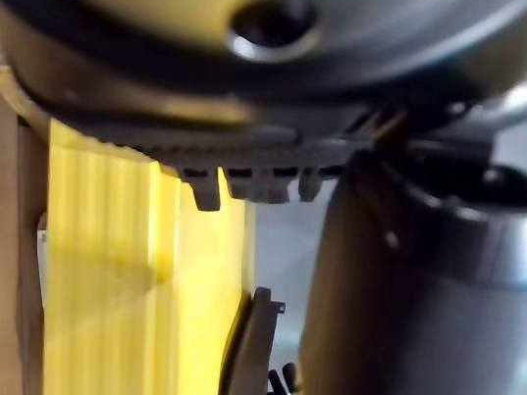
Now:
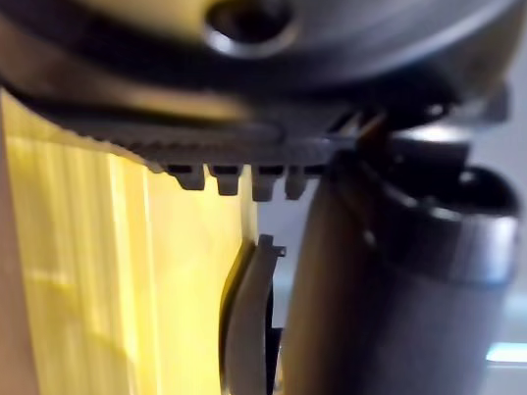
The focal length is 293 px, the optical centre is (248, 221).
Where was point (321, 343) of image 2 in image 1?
on the gripper
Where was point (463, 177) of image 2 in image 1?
on the gripper
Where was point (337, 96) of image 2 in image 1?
on the gripper
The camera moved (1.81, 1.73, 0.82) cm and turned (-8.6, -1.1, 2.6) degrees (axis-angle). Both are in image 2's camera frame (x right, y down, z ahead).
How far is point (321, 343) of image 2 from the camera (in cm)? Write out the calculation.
Match in image 1: it moves with the camera, so can't triangulate
Estimated depth ≈ 6.0 cm
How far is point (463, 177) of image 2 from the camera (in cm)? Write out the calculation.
Match in image 1: it moves with the camera, so can't triangulate
Estimated depth ≈ 5.2 cm
